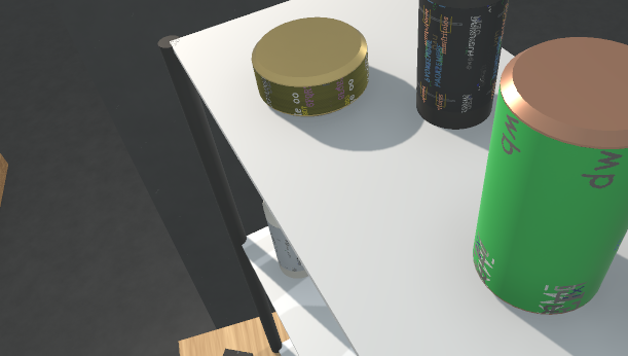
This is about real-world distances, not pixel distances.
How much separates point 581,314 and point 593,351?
0.020 m

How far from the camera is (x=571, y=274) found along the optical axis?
0.241m

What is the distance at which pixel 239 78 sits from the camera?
439 millimetres

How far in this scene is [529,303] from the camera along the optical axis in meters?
0.263

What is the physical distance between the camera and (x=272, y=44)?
403 mm

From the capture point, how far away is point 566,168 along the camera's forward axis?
0.197 m

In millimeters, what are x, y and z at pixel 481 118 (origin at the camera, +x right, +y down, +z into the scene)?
(114, -40, 369)

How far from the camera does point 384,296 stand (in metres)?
0.289

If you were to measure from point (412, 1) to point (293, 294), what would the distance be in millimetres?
345

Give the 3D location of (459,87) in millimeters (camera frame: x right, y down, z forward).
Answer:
(93, -57, 345)

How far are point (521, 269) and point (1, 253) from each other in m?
2.104

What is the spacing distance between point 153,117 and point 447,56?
724 millimetres

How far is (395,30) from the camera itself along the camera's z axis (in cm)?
46.2

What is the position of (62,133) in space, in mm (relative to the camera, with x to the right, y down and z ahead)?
(-1082, -193, 2402)

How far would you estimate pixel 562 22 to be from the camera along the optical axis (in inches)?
100.96

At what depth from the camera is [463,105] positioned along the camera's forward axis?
35.5cm
